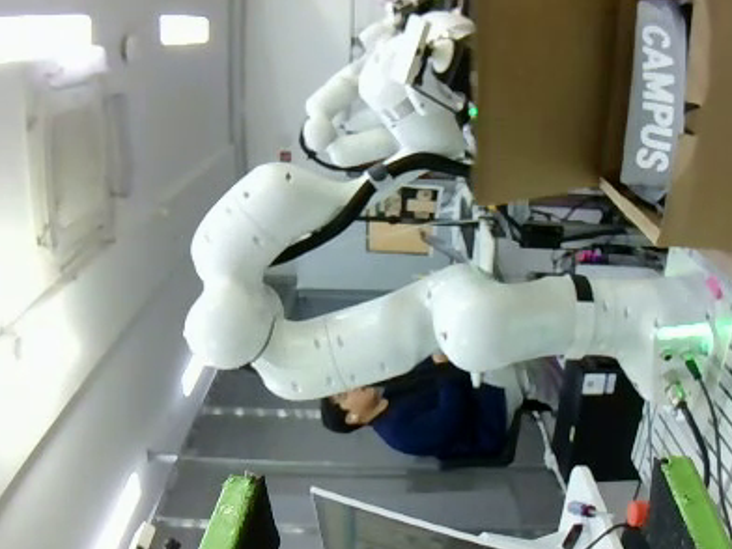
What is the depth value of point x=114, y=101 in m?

3.23 m

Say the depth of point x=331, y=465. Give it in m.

3.81 m

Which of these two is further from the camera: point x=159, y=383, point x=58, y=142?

Point x=159, y=383

